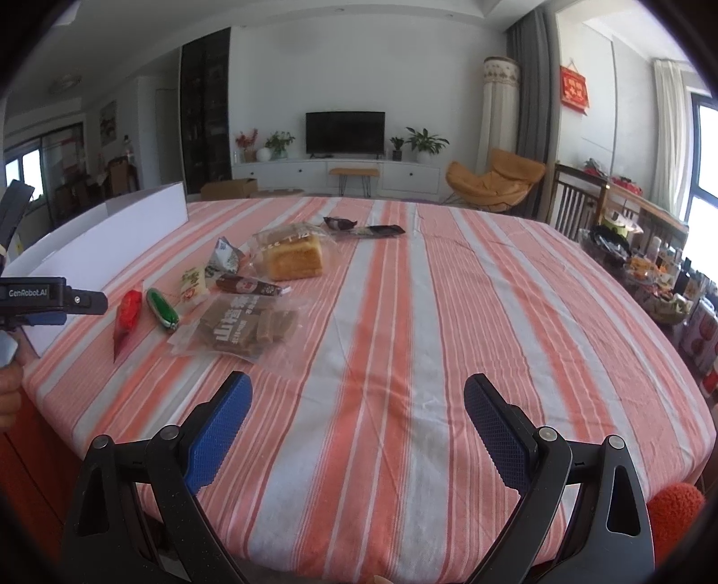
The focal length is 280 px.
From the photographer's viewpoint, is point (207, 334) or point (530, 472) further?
point (207, 334)

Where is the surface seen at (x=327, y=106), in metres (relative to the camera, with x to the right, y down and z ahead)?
(-0.296, -2.062, 2.466)

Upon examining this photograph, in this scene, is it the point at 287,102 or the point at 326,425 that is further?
the point at 287,102

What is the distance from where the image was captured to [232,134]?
261.8cm

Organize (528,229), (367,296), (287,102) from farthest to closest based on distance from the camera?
1. (287,102)
2. (528,229)
3. (367,296)

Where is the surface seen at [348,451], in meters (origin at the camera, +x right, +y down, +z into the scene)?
(-0.003, 0.089, 0.143)

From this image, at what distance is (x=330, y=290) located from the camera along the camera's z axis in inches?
11.09

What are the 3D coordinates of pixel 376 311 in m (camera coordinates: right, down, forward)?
(0.019, 0.012, 0.252)

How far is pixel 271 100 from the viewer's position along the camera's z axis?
246.9 cm

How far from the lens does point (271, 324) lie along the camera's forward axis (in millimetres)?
235

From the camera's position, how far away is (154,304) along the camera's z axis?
240 millimetres

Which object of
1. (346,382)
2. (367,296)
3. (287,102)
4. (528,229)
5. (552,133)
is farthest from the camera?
(287,102)

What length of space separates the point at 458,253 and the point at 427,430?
0.927 ft

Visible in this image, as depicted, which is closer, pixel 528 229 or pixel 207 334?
pixel 207 334

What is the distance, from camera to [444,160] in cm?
256.3

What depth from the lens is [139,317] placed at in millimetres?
236

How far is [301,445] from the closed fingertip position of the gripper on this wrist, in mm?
62

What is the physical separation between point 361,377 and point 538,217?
2602mm

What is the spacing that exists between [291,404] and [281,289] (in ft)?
0.461

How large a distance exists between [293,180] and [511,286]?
114.31 inches

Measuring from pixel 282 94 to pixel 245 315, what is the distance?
10.663 ft

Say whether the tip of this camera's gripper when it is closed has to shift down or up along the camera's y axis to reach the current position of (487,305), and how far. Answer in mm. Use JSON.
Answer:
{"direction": "up", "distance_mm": 29}

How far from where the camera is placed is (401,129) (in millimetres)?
2484

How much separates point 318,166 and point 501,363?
2884 millimetres

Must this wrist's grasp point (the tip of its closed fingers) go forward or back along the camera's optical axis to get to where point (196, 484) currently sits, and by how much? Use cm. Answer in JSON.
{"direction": "back", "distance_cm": 7.6}

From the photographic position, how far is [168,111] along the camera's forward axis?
289.7 cm

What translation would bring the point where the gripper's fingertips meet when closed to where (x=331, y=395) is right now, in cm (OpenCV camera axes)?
(-1.6, 2.8, 4.6)
